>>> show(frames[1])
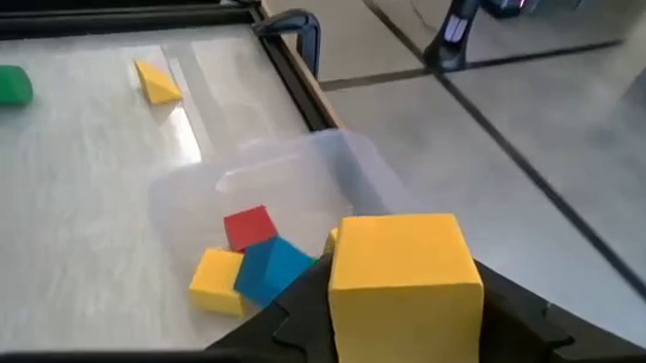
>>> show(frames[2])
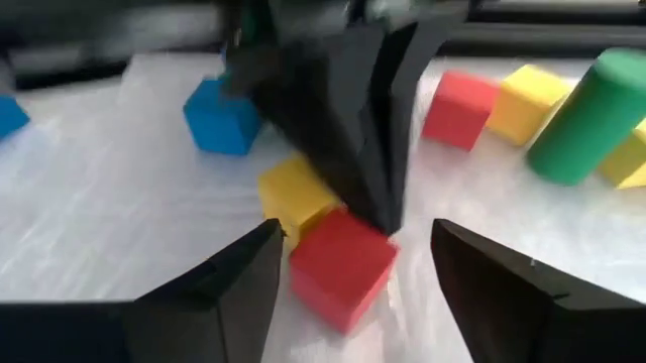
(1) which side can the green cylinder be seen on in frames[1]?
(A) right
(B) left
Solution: (B)
